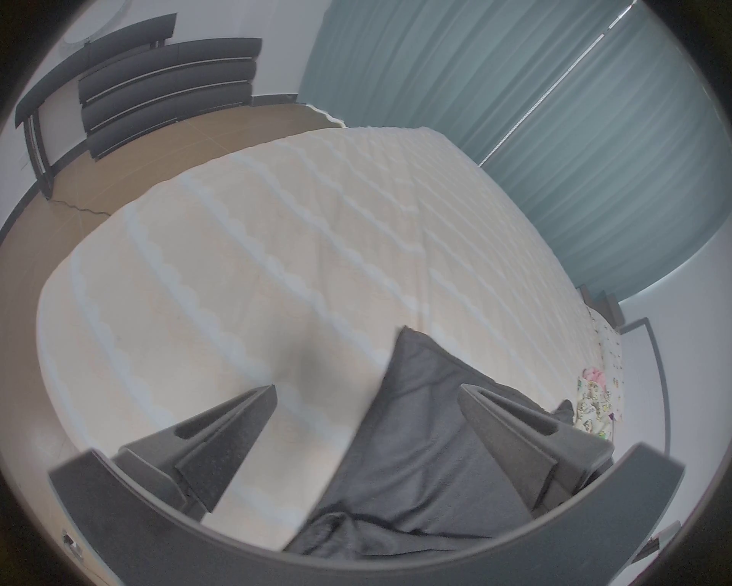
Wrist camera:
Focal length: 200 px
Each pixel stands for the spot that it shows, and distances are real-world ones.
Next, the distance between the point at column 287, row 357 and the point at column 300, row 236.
12.7 cm.
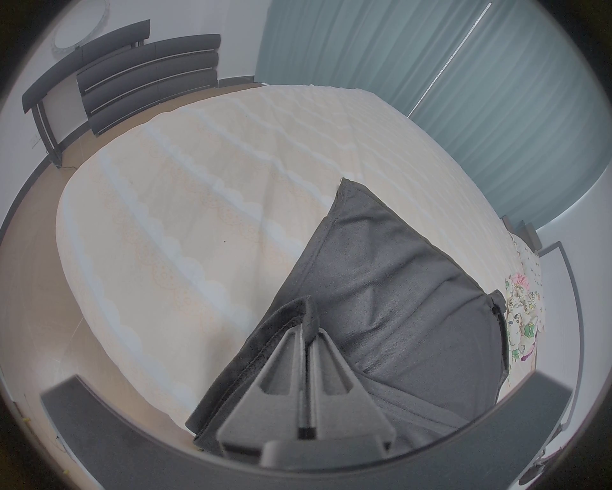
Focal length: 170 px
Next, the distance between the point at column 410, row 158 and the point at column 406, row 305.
42.3 cm.
